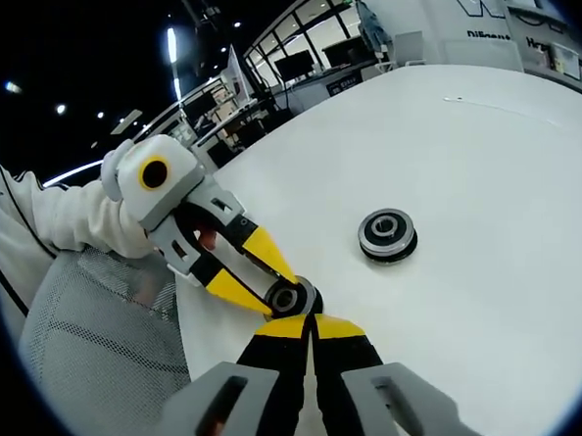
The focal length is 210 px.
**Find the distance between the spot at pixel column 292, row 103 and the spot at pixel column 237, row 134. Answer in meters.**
About 1.65 m

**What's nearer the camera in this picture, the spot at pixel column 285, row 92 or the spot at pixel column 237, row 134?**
The spot at pixel column 285, row 92

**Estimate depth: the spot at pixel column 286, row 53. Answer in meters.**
About 3.66 m

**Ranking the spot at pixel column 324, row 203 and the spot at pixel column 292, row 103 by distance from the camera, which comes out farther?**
The spot at pixel column 292, row 103

